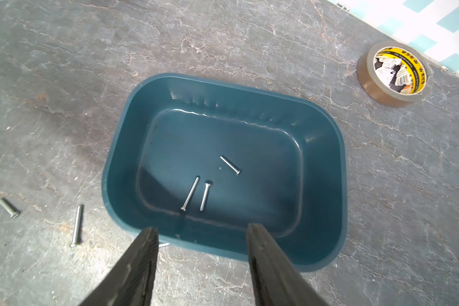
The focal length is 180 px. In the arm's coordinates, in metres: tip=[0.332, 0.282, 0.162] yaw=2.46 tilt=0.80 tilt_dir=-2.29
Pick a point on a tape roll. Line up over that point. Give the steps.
Tape roll: at (392, 55)
Spot straight below the gripper: (199, 220)
Error right in the picture ≈ 0.314 m
Error up in the picture ≈ 0.235 m
Picture right, in the arm's axes = (cos(yaw), sin(yaw)) = (cos(2.46), sin(2.46)) = (-0.777, 0.630)
Picture up, in the arm's axes = (-sin(yaw), cos(yaw)) = (-0.630, -0.777)
Move = error right × picture right + error up × picture up = 0.314 × (-0.777, 0.630) + 0.235 × (-0.630, -0.777) = (-0.392, 0.015) m
New position = tip + move = (0.332, 0.282) + (-0.392, 0.015) = (-0.060, 0.297) m
Length of the move = √((-0.392)² + 0.015²) = 0.392 m
Lined up before moving (within 0.02 m)? 0.392 ≥ 0.02, so no
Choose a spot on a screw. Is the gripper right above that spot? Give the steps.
Screw: at (2, 201)
Spot straight below the gripper: (199, 220)
Error right in the picture ≈ -0.249 m
Error up in the picture ≈ 0.018 m
Picture right, in the arm's axes = (cos(yaw), sin(yaw)) = (cos(2.46), sin(2.46)) = (-0.777, 0.630)
Picture up, in the arm's axes = (-sin(yaw), cos(yaw)) = (-0.630, -0.777)
Move = error right × picture right + error up × picture up = -0.249 × (-0.777, 0.630) + 0.018 × (-0.630, -0.777) = (0.182, -0.171) m
New position = tip + move = (0.332, 0.282) + (0.182, -0.171) = (0.514, 0.111) m
Length of the move = √(0.182² + (-0.171)²) = 0.250 m
Lined up (within 0.02 m)? 0.250 ≥ 0.02, so no
